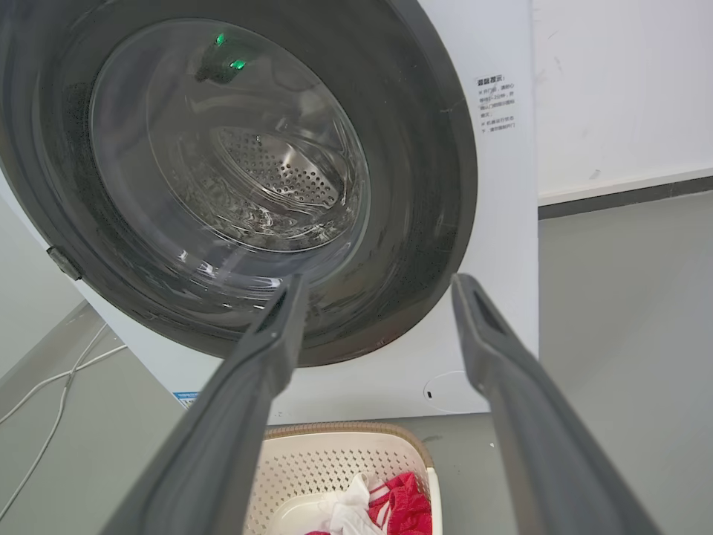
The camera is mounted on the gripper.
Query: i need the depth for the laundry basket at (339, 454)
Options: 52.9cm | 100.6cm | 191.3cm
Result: 52.9cm
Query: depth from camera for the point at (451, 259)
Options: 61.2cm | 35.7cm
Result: 35.7cm
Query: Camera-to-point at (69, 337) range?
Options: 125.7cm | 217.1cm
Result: 125.7cm
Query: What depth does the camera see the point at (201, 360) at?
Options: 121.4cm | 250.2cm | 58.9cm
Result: 58.9cm
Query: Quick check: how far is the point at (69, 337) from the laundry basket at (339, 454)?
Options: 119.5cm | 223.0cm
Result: 119.5cm
